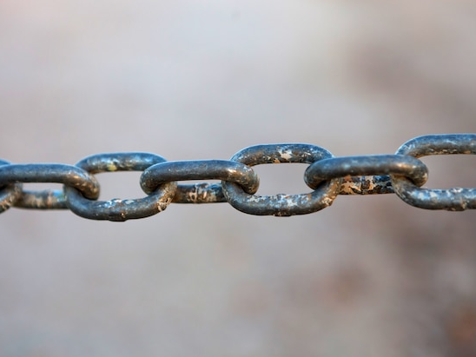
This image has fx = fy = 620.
Prompt: How far are point (x=196, y=171) and the oval chain link at (x=456, y=193) from each other (cm)? Use a full sentence.
Response: The distance of point (x=196, y=171) from the oval chain link at (x=456, y=193) is about 10.5cm.

Prompt: What is the depth value of the oval chain link at (x=456, y=193) (cm)? Use a full sentence.
Response: The range from the camera to the oval chain link at (x=456, y=193) is 24.9cm.

Prompt: camera to the weathered steel link at (x=365, y=168) distance pls
In cm, please. Use a full sentence.
Response: The camera depth at the weathered steel link at (x=365, y=168) is 24.4cm.

Prompt: How far does point (x=291, y=149) sit from the weathered steel link at (x=365, y=168) (cm)? Use a full sentence.
Response: From the weathered steel link at (x=365, y=168) to point (x=291, y=149) it is 3.6cm.

